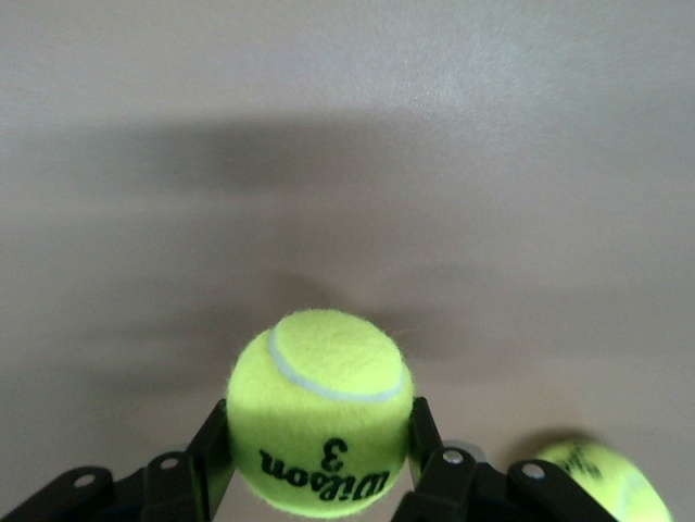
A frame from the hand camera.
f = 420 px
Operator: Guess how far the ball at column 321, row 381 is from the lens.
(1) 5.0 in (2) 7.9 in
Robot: (1)
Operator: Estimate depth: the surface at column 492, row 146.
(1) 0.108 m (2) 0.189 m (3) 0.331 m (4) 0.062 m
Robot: (2)
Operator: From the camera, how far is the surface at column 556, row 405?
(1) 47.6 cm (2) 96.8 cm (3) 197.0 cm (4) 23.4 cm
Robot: (4)
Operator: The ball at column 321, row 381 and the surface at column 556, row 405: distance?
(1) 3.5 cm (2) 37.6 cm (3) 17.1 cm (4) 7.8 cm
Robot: (3)
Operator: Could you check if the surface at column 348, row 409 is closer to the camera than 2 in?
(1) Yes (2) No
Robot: (2)
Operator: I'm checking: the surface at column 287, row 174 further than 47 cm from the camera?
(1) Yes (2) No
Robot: (2)
